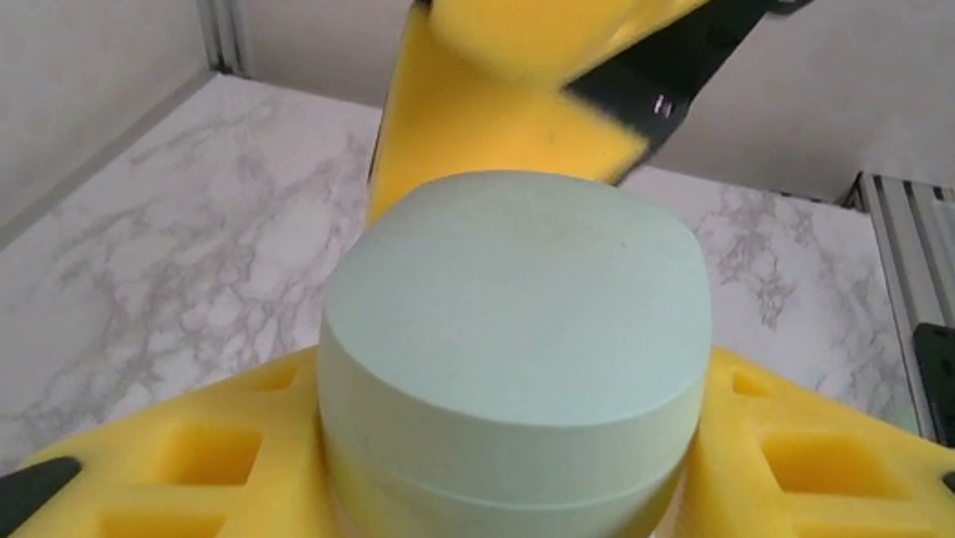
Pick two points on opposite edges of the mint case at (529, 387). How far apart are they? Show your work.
Physical size: about 3.4 cm
Opposite edges: (317, 369), (700, 403)
Size in pixels = sqrt((700 - 317)^2 + (403 - 369)^2) = 385 px
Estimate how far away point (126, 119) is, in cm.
72.6
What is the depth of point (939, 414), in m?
0.491
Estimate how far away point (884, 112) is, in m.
0.693
